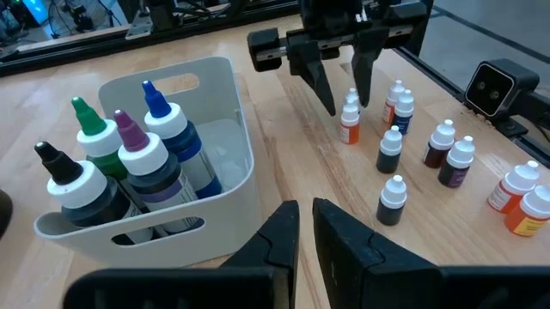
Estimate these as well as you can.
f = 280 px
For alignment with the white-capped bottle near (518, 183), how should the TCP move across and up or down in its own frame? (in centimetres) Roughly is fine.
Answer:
16 centimetres right / 3 centimetres down
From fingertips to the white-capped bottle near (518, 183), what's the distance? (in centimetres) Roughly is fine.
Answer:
about 18 centimetres
